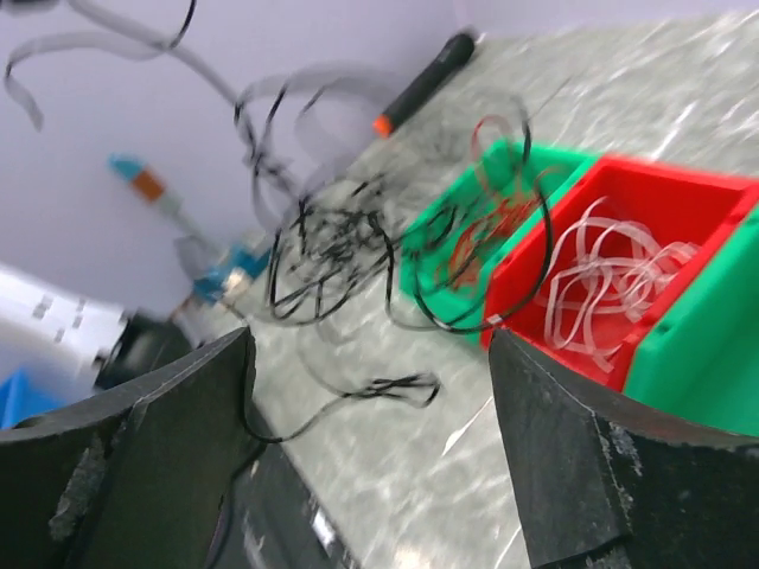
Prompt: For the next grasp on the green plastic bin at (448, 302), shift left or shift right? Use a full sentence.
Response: To center on the green plastic bin at (448, 302), the arm must translate right.

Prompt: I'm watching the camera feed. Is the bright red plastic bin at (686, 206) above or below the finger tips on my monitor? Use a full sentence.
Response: The bright red plastic bin at (686, 206) appears above the finger tips in the image.

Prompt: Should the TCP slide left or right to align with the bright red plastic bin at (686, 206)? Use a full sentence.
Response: To center on the bright red plastic bin at (686, 206), the arm must translate right.

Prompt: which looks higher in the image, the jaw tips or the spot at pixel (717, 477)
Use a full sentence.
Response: In the image, the jaw tips appear higher than the spot at pixel (717, 477).

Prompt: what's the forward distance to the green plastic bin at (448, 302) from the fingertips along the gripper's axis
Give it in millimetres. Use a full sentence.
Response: Along where the gripper points, the separation between its tips and the green plastic bin at (448, 302) is 167 mm.

